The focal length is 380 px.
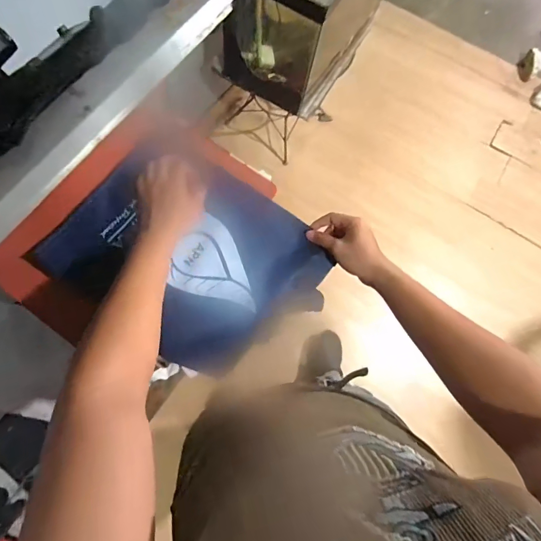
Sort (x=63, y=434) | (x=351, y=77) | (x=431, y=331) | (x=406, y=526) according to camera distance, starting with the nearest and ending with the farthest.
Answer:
(x=406, y=526) < (x=63, y=434) < (x=431, y=331) < (x=351, y=77)

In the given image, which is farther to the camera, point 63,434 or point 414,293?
point 414,293

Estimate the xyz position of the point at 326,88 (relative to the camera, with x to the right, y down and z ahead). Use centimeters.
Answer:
(18.8, -63.5, 125.1)

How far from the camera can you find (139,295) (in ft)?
1.455

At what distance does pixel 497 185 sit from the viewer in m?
1.898

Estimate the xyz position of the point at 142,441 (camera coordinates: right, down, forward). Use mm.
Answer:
(-113, 146, 339)

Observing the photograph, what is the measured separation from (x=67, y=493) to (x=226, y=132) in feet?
5.536

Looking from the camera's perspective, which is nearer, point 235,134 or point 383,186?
point 235,134

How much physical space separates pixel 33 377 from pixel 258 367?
0.936 metres

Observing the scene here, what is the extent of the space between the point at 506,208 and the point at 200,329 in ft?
6.093

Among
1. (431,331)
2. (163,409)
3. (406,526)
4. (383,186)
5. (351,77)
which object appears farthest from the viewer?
(383,186)

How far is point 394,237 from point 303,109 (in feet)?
3.357

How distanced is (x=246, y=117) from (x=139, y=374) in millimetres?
1597

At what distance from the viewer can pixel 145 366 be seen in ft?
1.329

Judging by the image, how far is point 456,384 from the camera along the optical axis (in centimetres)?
48.7

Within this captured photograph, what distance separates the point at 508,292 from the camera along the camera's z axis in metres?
1.877

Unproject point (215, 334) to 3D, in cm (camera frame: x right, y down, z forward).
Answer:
(-8.7, 9.4, 58.0)

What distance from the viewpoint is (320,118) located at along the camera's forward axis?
1.846m

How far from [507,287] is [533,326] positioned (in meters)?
0.192

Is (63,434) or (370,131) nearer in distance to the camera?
(63,434)

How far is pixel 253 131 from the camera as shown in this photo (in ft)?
5.806

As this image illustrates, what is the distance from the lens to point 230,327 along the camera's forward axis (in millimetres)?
583

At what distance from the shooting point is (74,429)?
32.0 cm
